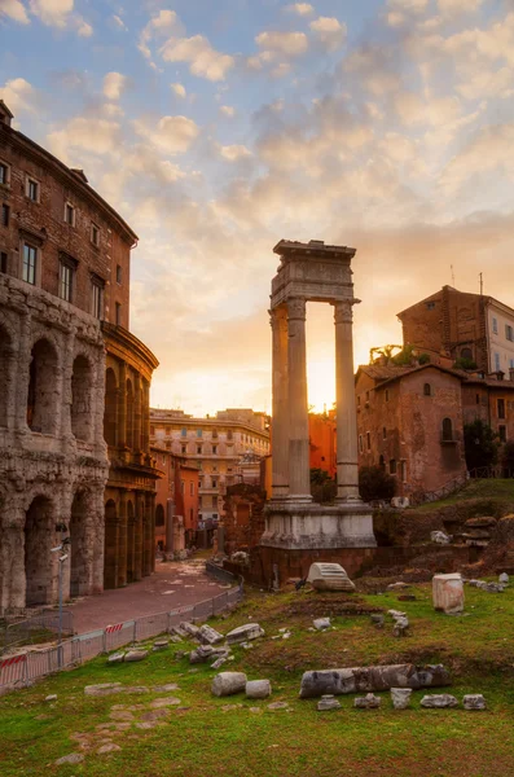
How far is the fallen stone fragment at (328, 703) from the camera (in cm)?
1096.1
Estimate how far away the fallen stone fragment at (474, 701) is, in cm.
1071.1
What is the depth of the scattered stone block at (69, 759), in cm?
954.7
